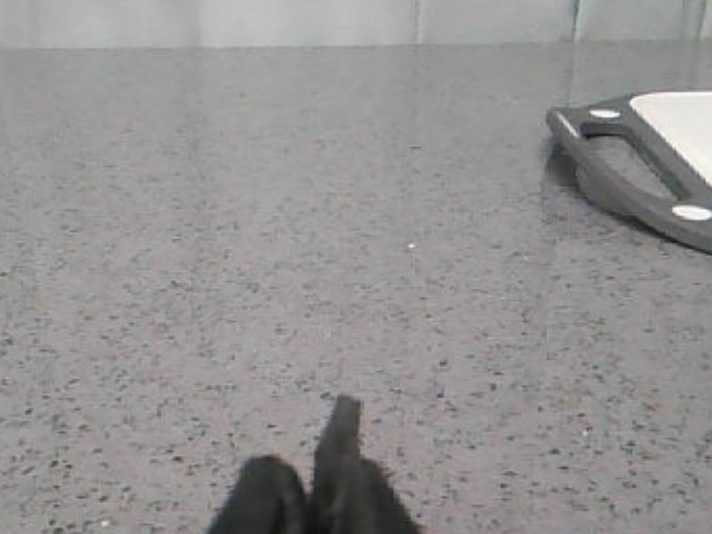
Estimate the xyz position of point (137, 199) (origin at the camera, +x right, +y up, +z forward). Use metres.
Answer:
(-0.099, 0.030, 0.460)

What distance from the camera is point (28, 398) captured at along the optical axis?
0.986 ft

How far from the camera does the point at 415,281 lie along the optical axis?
37.7 cm

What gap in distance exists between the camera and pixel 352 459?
12.0 cm

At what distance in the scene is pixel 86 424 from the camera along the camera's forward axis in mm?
287

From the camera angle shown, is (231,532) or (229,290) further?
(229,290)

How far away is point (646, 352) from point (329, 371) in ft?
0.327

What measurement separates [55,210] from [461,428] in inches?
9.49

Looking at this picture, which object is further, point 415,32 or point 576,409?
point 415,32

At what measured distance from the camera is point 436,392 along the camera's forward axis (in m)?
0.303

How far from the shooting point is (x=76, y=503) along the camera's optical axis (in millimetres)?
253

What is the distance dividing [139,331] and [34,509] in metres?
0.098

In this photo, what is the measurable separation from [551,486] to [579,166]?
0.243 metres

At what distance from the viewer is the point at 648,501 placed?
255mm

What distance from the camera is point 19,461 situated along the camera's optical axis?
0.270m

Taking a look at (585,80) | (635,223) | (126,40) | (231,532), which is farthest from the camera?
(126,40)

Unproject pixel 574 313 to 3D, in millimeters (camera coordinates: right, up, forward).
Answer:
(74, -16, 353)

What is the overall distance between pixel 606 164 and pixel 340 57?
324 mm

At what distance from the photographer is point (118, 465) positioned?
269 millimetres

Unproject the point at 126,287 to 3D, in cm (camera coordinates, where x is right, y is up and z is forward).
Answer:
(-8.4, -0.8, 37.2)

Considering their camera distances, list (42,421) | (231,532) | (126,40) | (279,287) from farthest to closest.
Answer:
(126,40)
(279,287)
(42,421)
(231,532)

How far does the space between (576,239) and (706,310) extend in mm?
73

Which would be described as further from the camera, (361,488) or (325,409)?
(325,409)
